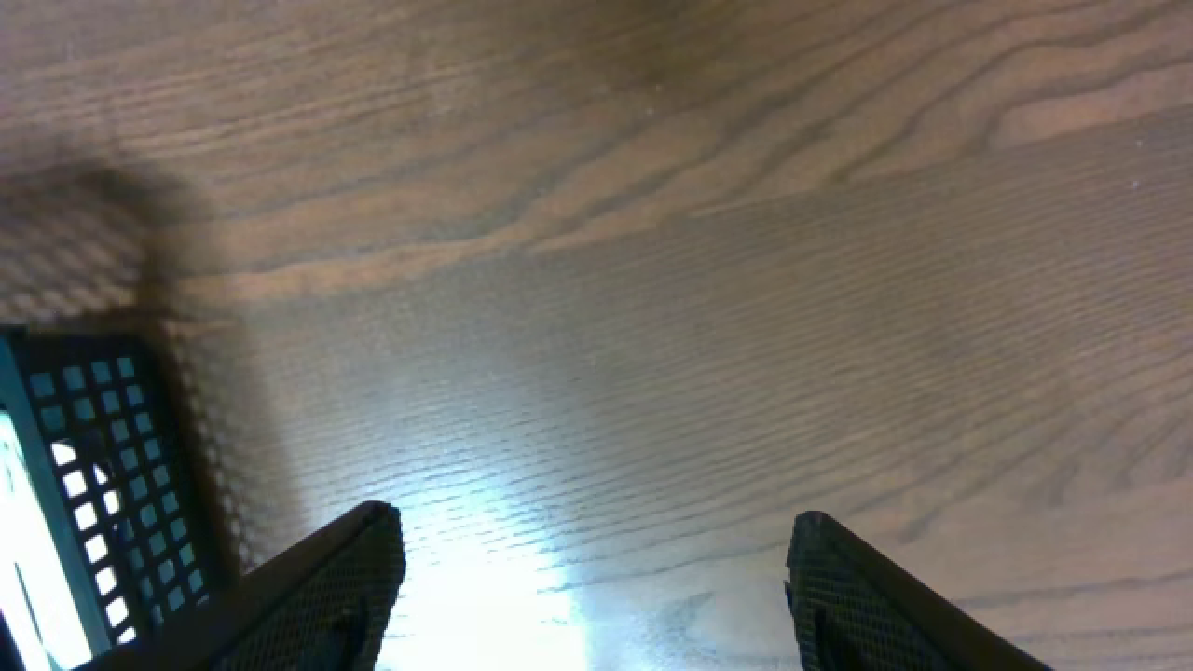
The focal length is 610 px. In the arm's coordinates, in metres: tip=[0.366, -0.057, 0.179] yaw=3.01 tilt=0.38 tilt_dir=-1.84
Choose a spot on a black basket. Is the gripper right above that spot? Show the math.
Black basket: pixel (84, 397)
Going straight down, the gripper lands at: (572, 385)
Gap right in the picture ≈ -0.184 m
Gap up in the picture ≈ 0.004 m
Picture right, in the arm's axes = (cos(yaw), sin(yaw)) = (cos(3.01), sin(3.01)) = (-0.991, 0.131)
Picture up, in the arm's axes = (-sin(yaw), cos(yaw)) = (-0.131, -0.991)
Move = gap right · picture right + gap up · picture up = -0.184 · (-0.991, 0.131) + 0.004 · (-0.131, -0.991) = (0.182, -0.028) m
New position = tip + move = (0.366, -0.057) + (0.182, -0.028) = (0.548, -0.085) m
Length of the move = √(0.182² + (-0.028)²) = 0.184 m
Lined up (within 0.02 m)? 0.184 ≥ 0.02, so no
